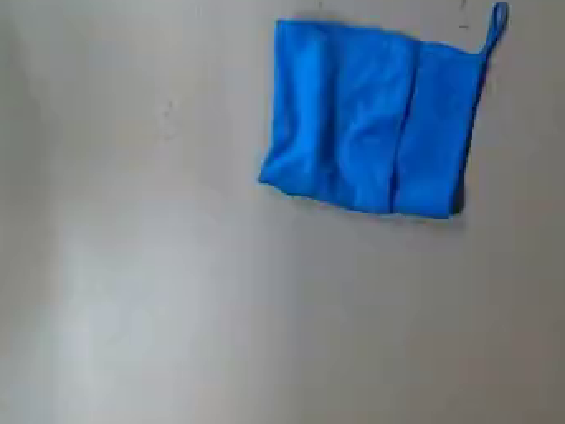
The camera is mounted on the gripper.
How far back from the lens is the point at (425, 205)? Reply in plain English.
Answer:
Roughly 544 mm from the viewpoint.
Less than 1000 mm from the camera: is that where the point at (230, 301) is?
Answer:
yes
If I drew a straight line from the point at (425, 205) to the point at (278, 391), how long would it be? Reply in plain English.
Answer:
Somewhere around 222 mm.
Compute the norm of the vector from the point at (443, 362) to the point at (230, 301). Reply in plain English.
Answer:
Around 203 mm, point to point.
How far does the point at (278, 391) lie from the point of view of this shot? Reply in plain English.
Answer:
The depth is 593 mm.
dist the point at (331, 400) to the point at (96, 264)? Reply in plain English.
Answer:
I get 249 mm.
